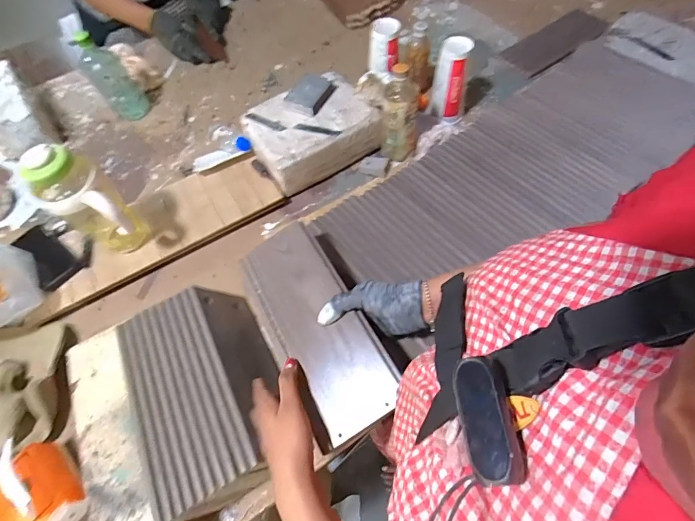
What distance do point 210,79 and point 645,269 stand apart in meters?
1.148

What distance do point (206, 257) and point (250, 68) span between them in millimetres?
639

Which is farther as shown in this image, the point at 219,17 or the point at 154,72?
the point at 219,17

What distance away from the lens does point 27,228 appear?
847 millimetres

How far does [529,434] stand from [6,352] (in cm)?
86.4

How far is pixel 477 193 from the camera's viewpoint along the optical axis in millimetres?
663

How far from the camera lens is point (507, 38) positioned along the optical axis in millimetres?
1062

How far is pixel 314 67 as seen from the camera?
1113mm

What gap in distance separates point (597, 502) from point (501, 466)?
42 mm

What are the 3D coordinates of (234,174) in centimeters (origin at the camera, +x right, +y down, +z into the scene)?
(-25.0, -19.1, 83.3)

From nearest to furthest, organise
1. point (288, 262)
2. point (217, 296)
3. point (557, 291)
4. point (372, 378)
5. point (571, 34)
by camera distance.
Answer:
1. point (557, 291)
2. point (372, 378)
3. point (288, 262)
4. point (217, 296)
5. point (571, 34)

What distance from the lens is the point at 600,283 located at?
0.735 ft

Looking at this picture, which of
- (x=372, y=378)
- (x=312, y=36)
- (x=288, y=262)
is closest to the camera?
(x=372, y=378)

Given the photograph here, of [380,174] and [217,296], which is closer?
[217,296]

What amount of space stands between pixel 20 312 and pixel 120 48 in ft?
2.620

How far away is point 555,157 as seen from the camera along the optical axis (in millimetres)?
685

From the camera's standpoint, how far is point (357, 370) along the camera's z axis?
0.453 meters

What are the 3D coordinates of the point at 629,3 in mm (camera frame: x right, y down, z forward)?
(818, -746, 1089)

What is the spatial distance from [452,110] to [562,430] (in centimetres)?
83.3

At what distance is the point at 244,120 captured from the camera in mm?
838

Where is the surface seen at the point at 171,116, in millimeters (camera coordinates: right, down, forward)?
(-476, -390, 1015)

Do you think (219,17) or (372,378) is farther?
(219,17)

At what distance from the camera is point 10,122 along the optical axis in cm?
86.1
